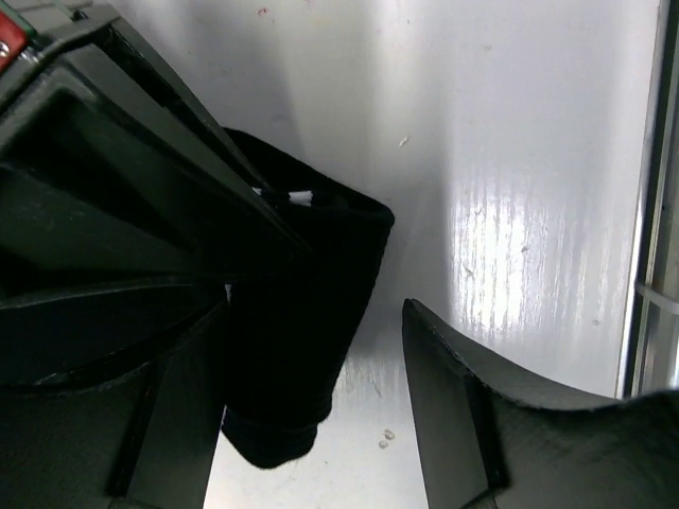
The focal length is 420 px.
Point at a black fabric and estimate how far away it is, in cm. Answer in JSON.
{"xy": [298, 317], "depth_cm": 13.2}
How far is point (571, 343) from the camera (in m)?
0.147
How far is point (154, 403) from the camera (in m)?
0.081
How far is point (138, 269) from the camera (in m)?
0.111
